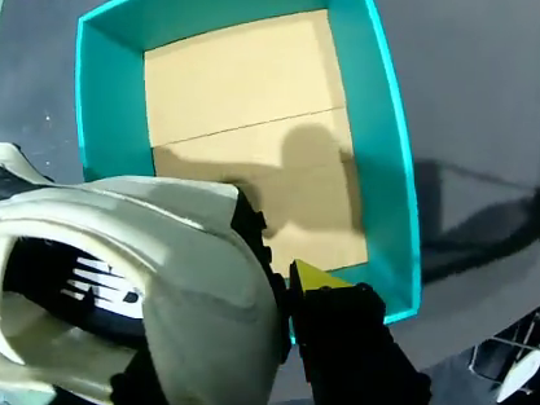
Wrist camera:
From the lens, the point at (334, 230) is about 356 mm away.
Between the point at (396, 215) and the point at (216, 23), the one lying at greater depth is the point at (216, 23).
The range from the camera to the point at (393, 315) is 233 mm.
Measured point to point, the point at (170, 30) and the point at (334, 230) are 342 mm apart.
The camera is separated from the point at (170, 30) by 286 mm.
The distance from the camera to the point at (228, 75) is 326 mm.
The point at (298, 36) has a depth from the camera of 309 mm.
